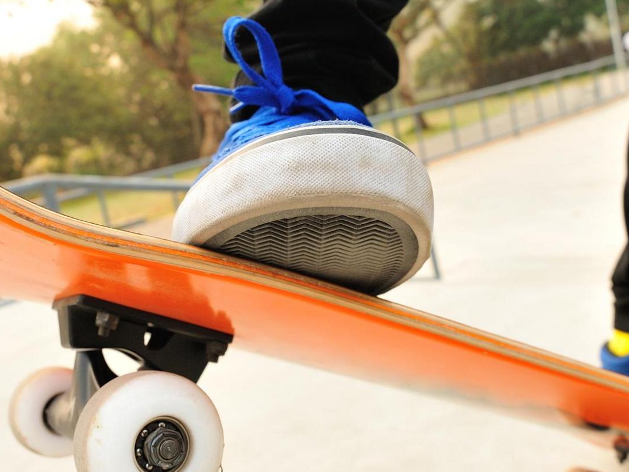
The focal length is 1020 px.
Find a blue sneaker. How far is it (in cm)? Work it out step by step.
Pixel: (309, 184)
Edge pixels: (195, 87), (421, 265)
Size in the image = sqrt((421 - 195)**2 + (265 - 87)**2) = 288 px
True size ~ 11.7 cm
Depth = focal length * true size / size in the image = 1020 * 11.7 / 288 = 41.4 cm
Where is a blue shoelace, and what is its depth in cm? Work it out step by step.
Pixel: (274, 81)
Edge pixels: (222, 35), (367, 124)
Size in the image = sqrt((367 - 222)**2 + (124 - 35)**2) = 170 px
True size ~ 7.8 cm
Depth = focal length * true size / size in the image = 1020 * 7.8 / 170 = 46.8 cm
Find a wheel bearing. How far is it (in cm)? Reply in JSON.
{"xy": [161, 447], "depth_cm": 38.8}
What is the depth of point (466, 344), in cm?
44.6
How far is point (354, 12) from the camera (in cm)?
51.7
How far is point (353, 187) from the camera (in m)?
0.397
